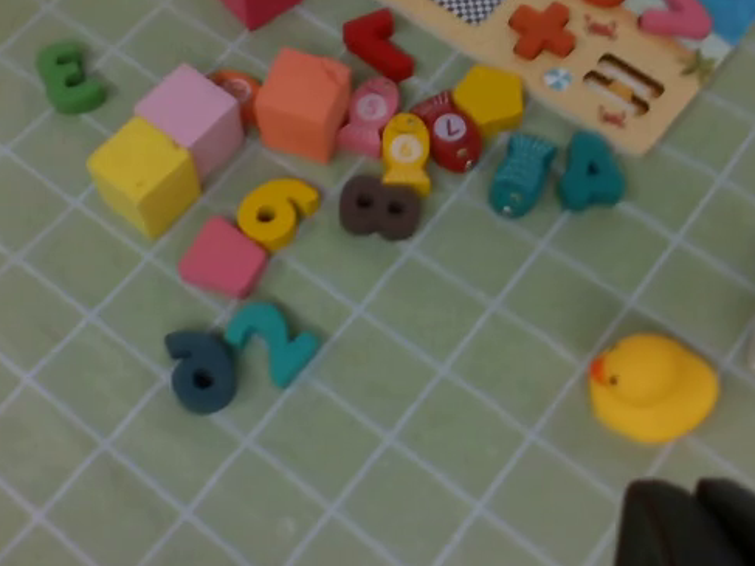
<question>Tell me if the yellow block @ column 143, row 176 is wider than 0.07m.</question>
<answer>Nope</answer>
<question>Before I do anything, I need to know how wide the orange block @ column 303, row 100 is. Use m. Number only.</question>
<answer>0.045</answer>
